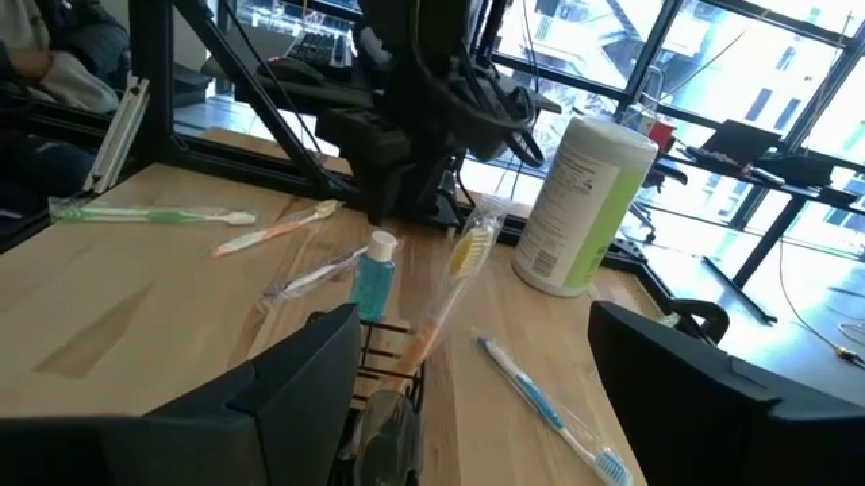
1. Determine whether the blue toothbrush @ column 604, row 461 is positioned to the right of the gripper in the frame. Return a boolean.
True
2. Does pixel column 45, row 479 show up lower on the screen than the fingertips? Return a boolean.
True
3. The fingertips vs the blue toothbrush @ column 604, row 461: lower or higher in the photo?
Higher
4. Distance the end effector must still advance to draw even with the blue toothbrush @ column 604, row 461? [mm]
162 mm
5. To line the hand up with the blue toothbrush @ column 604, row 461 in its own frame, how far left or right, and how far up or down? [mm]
117 mm right, then 225 mm down
